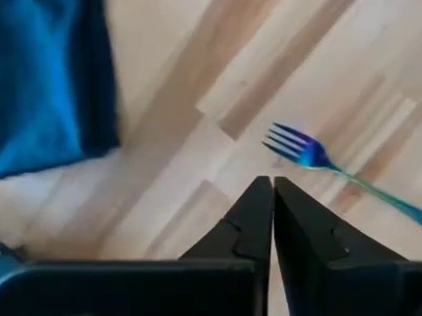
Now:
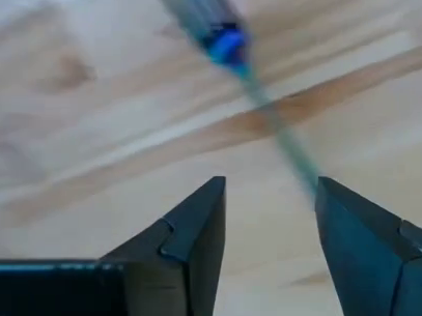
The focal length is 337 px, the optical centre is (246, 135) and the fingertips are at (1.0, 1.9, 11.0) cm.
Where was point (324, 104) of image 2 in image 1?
[382, 166]
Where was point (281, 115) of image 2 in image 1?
[363, 179]
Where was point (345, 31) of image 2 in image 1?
[370, 121]
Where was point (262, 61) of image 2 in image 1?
[337, 156]
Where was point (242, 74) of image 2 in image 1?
[330, 167]
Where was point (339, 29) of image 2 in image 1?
[366, 121]
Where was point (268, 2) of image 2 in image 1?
[323, 124]
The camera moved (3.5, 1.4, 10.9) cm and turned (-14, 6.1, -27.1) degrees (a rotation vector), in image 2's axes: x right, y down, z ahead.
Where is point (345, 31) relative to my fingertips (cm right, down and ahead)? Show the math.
Match in image 1: (370, 121)
Lens distortion: small
Without the rotation = (370, 121) rotated by (14, -6.1, 27.1) degrees = (346, 91)
Shift in y = 91 − 31 = 60 px
Pixels from centre = 91 − 135 = -44 px
Depth = (focal length × move down − pixels from centre × move ahead) / shift = (337 × 1.4 − (-44) × 10.9) / 60 = (471.8 − (-479.6)) / 60 = 951.4 / 60 = 15.9 cm
Right of the camera = (x − centre x) × depth / focal length = (345 − 246) × 15.9 / 337 = 4.7 cm
Down from the camera = (y − centre y) × depth / focal length = (31 − 135) × 15.9 / 337 = -4.9 cm
From the fingertips = (right, down, depth) − fingertips = (4.7, -4.9, 15.9) − (1.0, 1.9, 11.0) = (3.7, -6.8, 4.9) cm
Would closing now pinch that exact spot? no
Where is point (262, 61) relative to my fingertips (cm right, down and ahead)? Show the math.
Match in image 1: (337, 156)
Lens distortion: small
Without the rotation = (337, 156) rotated by (14, -6.1, 27.1) degrees = (301, 107)
Shift in y = 107 − 61 = 46 px
Pixels from centre = 107 − 135 = -28 px
Depth = (focal length × move down − pixels from centre × move ahead) / shift = (337 × 1.4 − (-28) × 10.9) / 46 = (471.8 − (-305.2)) / 46 = 777 / 46 = 16.9 cm
Right of the camera = (x − centre x) × depth / focal length = (262 − 246) × 16.9 / 337 = 0.8 cm
Down from the camera = (y − centre y) × depth / focal length = (61 − 135) × 16.9 / 337 = -3.7 cm
From the fingertips = (right, down, depth) − fingertips = (0.8, -3.7, 16.9) − (1.0, 1.9, 11.0) = (-0.2, -5.6, 5.9) cm
Would closing now pinch that exact spot? no
